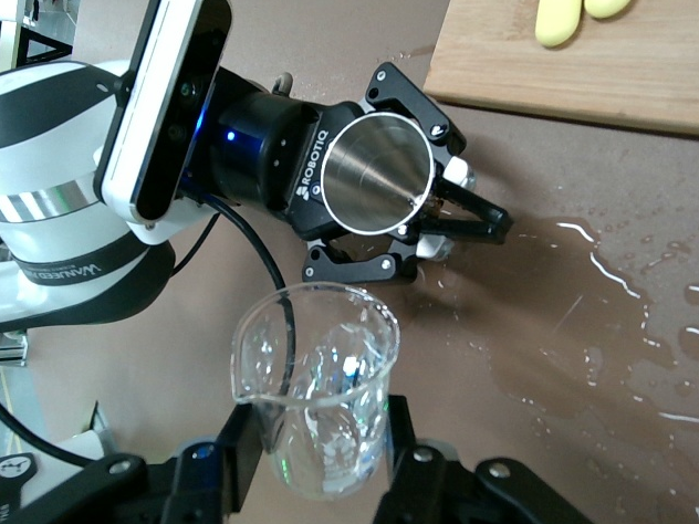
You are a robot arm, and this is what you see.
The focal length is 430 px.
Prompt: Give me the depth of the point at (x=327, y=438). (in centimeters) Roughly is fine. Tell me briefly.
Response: Seen from the camera, the point at (x=327, y=438) lies at a depth of 14 cm.

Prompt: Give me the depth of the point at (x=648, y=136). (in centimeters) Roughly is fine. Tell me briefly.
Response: Seen from the camera, the point at (x=648, y=136) lies at a depth of 21 cm.

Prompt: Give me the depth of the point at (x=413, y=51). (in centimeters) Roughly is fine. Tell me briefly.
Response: Seen from the camera, the point at (x=413, y=51) lies at a depth of 32 cm.

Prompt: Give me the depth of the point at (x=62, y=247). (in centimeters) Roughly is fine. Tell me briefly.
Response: Seen from the camera, the point at (x=62, y=247) lies at a depth of 23 cm.

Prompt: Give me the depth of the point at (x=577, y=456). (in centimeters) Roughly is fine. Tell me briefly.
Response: Seen from the camera, the point at (x=577, y=456) lies at a depth of 22 cm.

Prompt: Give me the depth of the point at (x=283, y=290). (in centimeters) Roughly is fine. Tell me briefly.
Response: Seen from the camera, the point at (x=283, y=290) lies at a depth of 16 cm.

